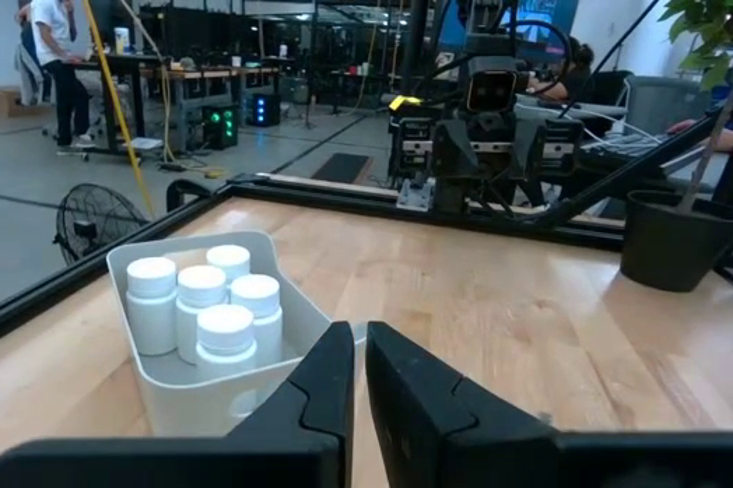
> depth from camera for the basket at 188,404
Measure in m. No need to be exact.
~0.23 m.
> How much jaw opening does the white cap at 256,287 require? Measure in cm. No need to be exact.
~3 cm.
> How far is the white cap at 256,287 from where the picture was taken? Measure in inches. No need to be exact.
~13 in.
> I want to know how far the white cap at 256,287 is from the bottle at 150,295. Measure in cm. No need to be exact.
~8 cm.
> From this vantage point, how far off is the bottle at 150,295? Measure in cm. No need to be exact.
~34 cm.
